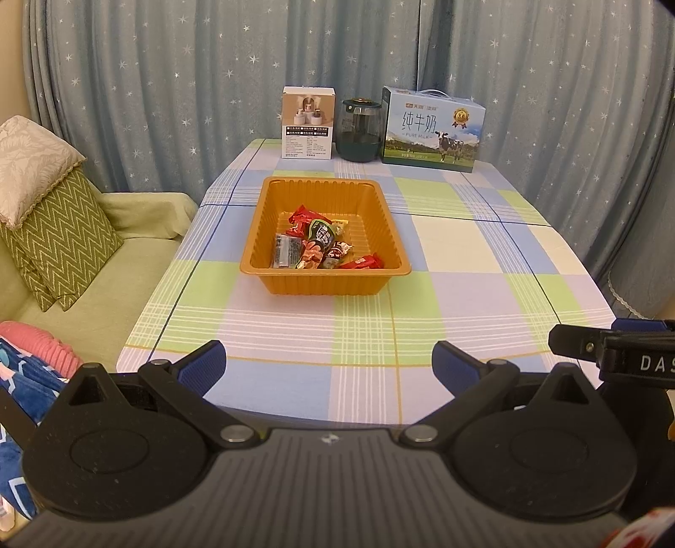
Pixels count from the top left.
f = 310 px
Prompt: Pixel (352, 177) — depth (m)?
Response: The camera is 0.746 metres from pixel (352, 177).

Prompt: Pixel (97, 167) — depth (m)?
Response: The camera is 1.033 metres from pixel (97, 167).

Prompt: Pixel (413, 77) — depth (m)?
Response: The camera is 0.806 metres from pixel (413, 77).

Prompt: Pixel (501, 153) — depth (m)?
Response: The camera is 0.997 metres from pixel (501, 153).

